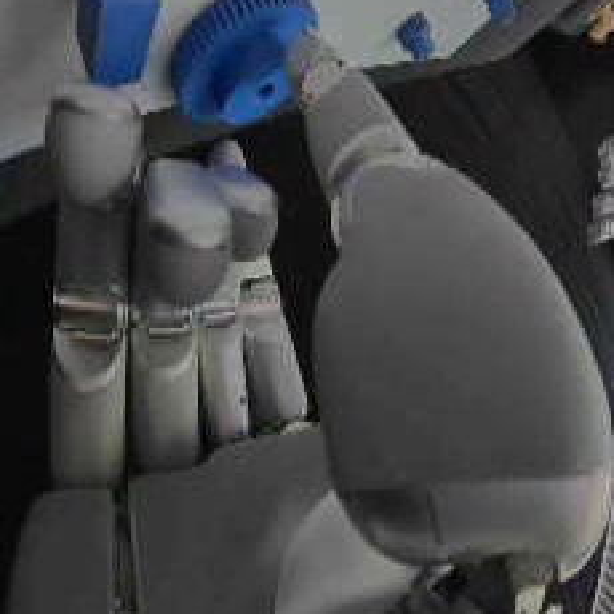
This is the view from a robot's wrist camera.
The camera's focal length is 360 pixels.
Find the depth of the spot at (x=465, y=164). Answer in mm. A rough figure will do.
1040 mm
Depth reading at the spot at (x=460, y=17) (mm)? A rough figure will do.
240 mm
Which one's further back, the spot at (x=551, y=193) or the spot at (x=473, y=12)?
The spot at (x=551, y=193)
